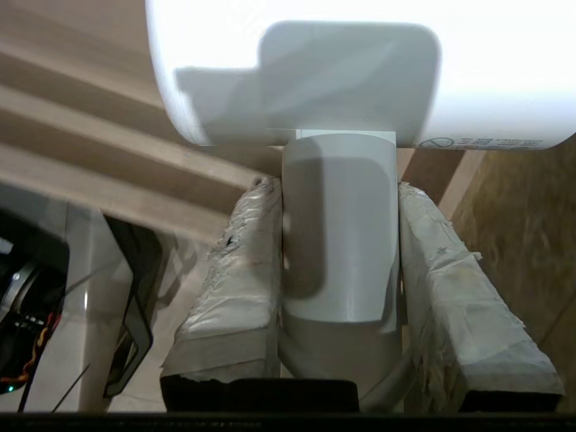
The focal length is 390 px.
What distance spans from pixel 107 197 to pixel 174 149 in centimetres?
9.7

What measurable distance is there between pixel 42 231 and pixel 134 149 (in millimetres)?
265

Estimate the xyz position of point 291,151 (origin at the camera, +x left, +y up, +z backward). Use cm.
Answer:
(-0.1, 1.9, -11.5)

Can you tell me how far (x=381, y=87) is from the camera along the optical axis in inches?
3.95

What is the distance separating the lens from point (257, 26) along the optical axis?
9.2 centimetres

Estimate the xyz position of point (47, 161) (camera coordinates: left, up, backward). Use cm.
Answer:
(17.8, 4.0, -29.6)

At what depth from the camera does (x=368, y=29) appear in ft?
0.30

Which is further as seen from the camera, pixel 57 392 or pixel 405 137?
pixel 57 392

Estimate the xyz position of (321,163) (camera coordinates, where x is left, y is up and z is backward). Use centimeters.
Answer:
(-0.9, 1.5, -11.0)

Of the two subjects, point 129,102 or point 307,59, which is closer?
point 307,59

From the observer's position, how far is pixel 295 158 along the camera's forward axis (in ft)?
0.37

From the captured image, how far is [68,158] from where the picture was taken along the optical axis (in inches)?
12.35

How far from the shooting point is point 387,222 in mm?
111

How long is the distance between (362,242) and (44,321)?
26.50 inches

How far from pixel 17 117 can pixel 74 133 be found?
2.02 inches

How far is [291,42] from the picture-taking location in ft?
0.31

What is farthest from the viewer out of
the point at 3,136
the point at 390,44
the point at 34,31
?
the point at 34,31

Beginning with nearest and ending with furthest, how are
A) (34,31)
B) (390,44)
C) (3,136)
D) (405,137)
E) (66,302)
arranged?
(390,44)
(405,137)
(3,136)
(34,31)
(66,302)

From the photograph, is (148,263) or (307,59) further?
(148,263)

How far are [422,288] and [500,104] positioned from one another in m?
0.05

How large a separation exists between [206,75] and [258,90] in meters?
0.01

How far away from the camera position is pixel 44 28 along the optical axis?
1.421 feet

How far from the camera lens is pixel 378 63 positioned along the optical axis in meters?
0.10
